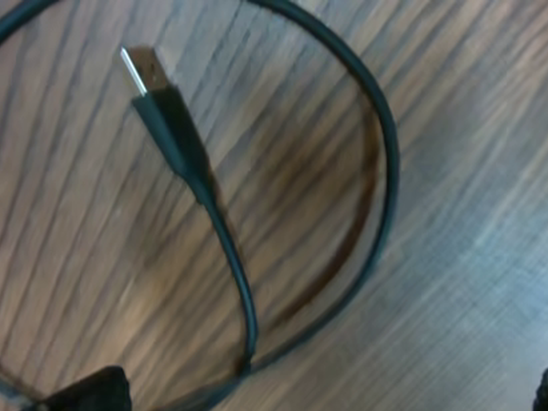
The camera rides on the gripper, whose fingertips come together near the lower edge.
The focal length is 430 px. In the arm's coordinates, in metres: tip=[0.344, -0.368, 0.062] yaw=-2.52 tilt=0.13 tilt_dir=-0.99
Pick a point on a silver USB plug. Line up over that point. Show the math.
Silver USB plug: at (142, 62)
Where the gripper would land: (334, 276)
Offset right in the image ≈ -0.059 m
Offset up in the image ≈ 0.072 m
Image right, in the arm's axes = (cos(yaw), sin(yaw)) = (cos(-2.52), sin(-2.52)) = (-0.813, -0.582)
Image up, in the arm's axes = (-sin(yaw), cos(yaw)) = (0.582, -0.813)
Move = offset right × image right + offset up × image up = -0.059 × (-0.813, -0.582) + 0.072 × (0.582, -0.813) = (0.090, -0.024) m
New position = tip + move = (0.344, -0.368) + (0.090, -0.024) = (0.434, -0.392) m
Length of the move = √(0.090² + (-0.024)²) = 0.093 m
Lined up to begin with (within 0.02 m)? 0.093 ≥ 0.02, so no
